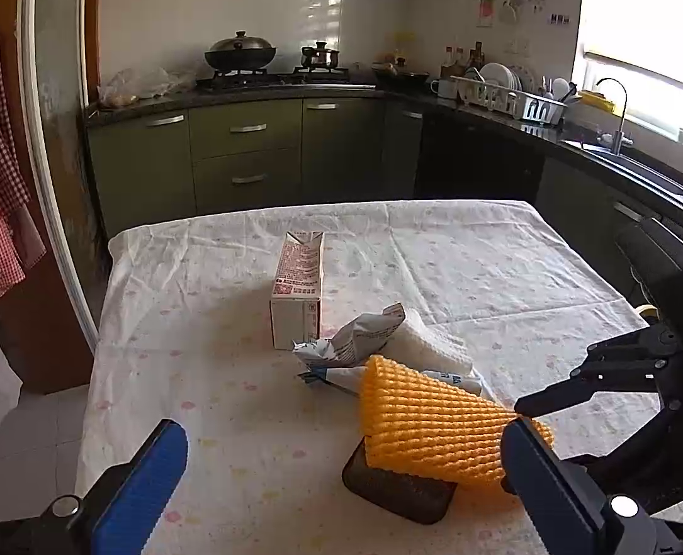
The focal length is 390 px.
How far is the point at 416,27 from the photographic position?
1.865 m

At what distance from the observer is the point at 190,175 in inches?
55.56

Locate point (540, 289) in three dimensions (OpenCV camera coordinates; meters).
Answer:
(0.233, 0.010, 0.413)

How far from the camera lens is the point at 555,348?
327 mm

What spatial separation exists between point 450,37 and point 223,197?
1413mm

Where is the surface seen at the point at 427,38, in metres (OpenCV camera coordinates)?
(0.472, -1.344, 1.825)

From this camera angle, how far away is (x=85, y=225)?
1097 millimetres

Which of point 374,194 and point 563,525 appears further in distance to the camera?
point 374,194

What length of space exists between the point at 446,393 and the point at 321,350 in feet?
0.286

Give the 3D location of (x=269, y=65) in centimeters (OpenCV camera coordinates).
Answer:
(-36.1, -109.0, 175.0)

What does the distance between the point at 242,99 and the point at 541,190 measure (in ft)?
3.625

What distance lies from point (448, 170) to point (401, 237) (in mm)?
1012

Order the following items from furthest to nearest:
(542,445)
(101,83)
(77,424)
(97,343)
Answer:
(101,83)
(77,424)
(97,343)
(542,445)

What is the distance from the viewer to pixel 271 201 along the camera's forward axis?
5.304 feet

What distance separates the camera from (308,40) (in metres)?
1.765

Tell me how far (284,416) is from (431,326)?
161mm

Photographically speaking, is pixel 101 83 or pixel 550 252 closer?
pixel 550 252

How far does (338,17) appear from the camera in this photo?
5.789 feet

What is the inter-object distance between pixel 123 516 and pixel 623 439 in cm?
33.9

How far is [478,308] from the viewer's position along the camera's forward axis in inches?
14.78

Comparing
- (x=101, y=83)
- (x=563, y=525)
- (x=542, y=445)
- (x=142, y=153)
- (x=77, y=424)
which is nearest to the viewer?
(x=563, y=525)

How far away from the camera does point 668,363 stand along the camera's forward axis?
156mm

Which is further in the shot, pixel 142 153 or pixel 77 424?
pixel 142 153
